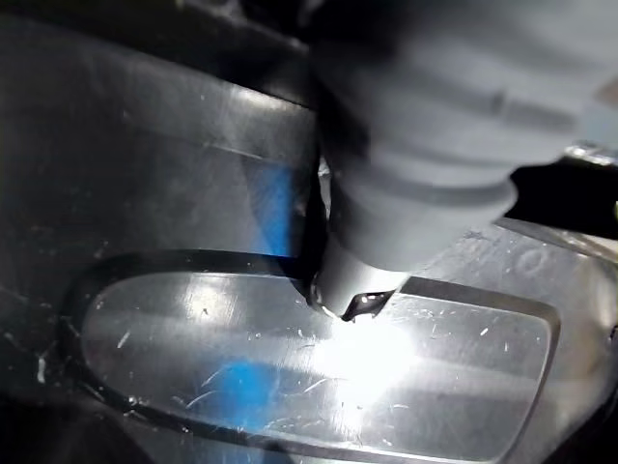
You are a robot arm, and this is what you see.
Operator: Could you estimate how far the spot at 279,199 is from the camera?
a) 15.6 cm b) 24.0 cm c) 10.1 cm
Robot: c
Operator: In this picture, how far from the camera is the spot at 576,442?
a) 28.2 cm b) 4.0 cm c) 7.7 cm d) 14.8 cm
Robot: d
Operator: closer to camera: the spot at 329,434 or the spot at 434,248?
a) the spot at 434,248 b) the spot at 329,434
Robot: a
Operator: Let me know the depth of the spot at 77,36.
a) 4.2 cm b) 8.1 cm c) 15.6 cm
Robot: b
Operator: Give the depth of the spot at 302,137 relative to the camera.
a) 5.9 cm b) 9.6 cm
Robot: b
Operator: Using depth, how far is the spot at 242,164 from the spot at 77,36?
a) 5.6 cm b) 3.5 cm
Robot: a
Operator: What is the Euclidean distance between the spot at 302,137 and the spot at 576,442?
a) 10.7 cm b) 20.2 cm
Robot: b
